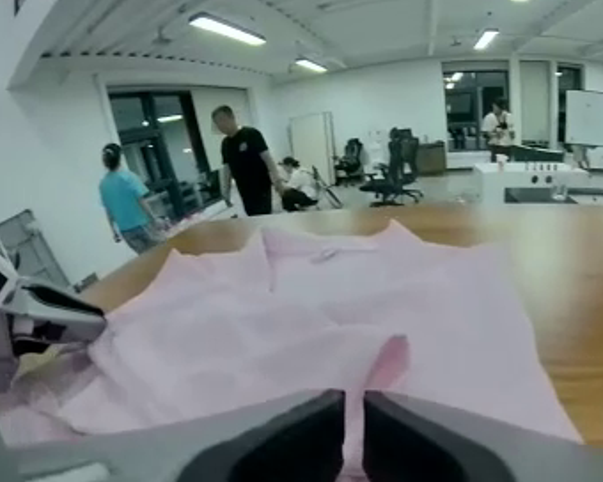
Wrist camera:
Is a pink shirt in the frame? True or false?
True.
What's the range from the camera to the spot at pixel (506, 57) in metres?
3.84m.
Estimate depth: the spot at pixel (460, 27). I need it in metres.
3.32m.
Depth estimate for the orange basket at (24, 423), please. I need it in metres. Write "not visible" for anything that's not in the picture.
not visible
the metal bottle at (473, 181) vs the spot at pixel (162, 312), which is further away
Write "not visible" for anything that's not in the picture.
not visible
